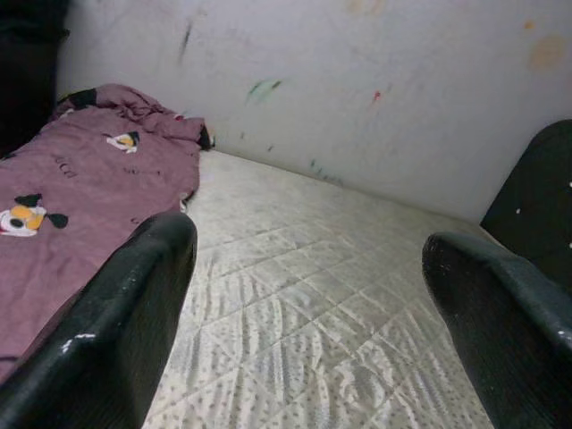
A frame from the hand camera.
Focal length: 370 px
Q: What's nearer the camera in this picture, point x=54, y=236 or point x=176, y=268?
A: point x=176, y=268
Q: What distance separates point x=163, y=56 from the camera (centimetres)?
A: 126.2
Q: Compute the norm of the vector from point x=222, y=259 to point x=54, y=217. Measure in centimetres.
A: 33.5
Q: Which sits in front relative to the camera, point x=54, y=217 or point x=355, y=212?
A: point x=54, y=217
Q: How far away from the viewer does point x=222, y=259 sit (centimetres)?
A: 79.1
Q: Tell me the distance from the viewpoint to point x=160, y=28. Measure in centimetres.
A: 122.3
